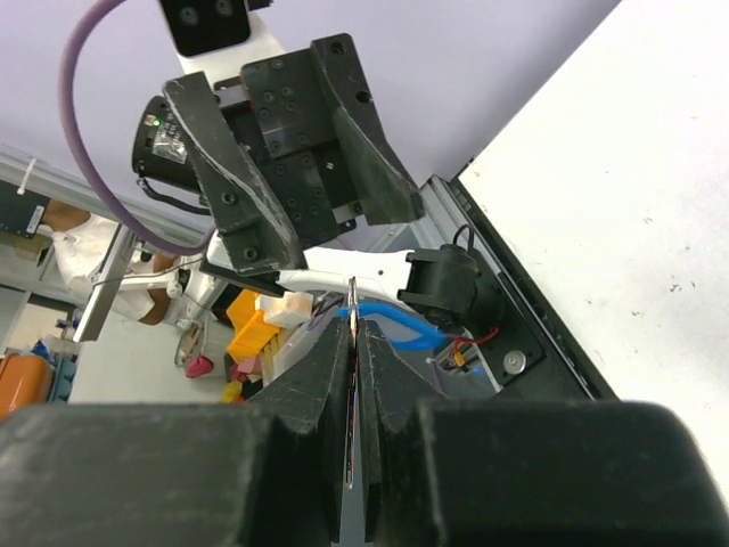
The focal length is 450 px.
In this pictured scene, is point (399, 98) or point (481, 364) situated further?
point (399, 98)

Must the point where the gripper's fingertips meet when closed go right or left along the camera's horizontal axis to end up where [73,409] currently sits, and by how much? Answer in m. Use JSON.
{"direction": "left", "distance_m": 0.019}

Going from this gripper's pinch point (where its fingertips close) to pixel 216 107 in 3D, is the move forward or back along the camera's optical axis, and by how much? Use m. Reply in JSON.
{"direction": "forward", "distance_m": 0.063}

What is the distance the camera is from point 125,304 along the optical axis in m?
1.409

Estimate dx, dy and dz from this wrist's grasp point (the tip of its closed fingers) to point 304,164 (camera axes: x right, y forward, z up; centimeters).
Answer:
(-2.8, 9.1, 7.6)

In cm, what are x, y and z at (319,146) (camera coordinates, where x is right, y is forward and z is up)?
(-2.3, 24.2, 6.8)

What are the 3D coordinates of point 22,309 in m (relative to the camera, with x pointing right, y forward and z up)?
(-2.048, 2.670, -0.225)

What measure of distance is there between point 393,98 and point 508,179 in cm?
21.3

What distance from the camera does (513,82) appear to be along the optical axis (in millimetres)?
710

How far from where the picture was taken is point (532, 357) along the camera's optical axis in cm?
52.5

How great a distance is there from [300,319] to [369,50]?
534 millimetres

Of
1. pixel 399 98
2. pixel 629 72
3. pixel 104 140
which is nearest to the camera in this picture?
pixel 629 72

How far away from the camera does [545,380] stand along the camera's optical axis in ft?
1.672

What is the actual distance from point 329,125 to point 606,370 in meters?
0.395

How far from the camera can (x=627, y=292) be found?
18.69 inches

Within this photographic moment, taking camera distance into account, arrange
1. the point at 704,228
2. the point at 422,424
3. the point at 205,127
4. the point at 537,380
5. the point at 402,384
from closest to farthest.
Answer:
the point at 422,424, the point at 402,384, the point at 205,127, the point at 704,228, the point at 537,380

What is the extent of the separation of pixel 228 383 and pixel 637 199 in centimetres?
261.0

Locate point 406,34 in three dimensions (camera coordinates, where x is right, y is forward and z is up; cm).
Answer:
(6.2, 62.5, 33.3)

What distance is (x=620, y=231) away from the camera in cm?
50.1

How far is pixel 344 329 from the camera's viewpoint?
0.131 metres

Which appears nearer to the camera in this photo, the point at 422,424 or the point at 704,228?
the point at 422,424

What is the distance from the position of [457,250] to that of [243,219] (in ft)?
1.139

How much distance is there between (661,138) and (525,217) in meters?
0.176

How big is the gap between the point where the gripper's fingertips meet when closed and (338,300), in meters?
0.727

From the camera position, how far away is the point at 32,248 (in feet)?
8.504

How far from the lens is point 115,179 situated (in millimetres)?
660

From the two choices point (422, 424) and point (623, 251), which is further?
point (623, 251)
